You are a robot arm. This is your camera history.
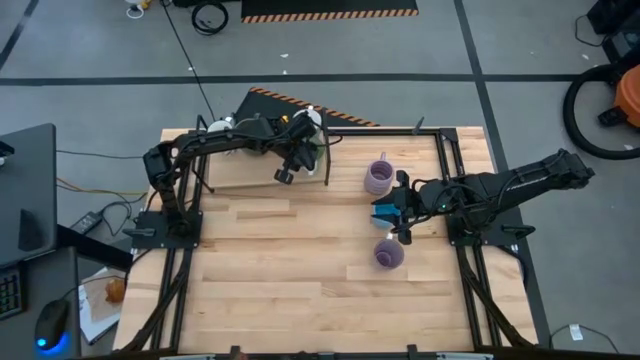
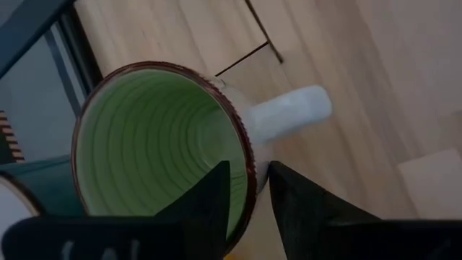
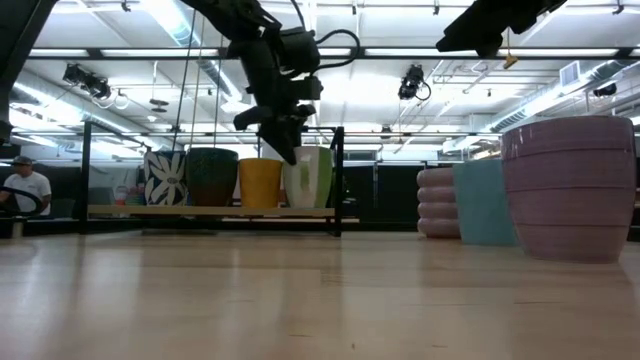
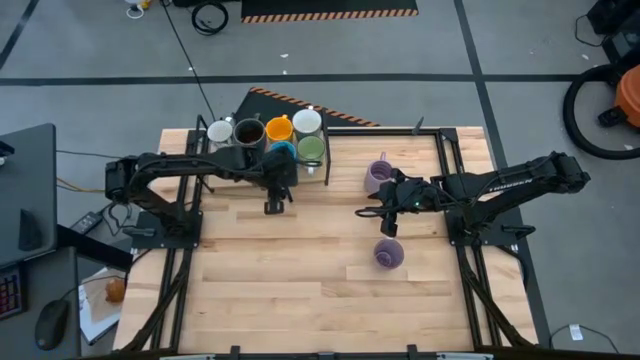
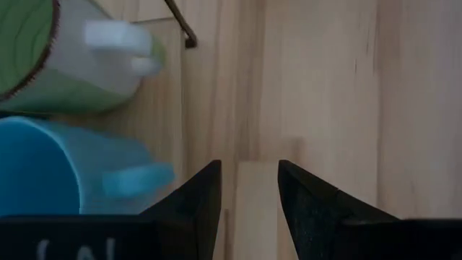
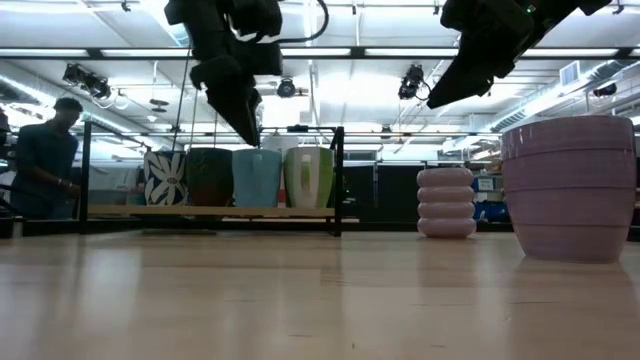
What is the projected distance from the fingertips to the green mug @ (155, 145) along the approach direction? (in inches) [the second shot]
1.1 in

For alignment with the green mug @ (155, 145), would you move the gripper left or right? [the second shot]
Left

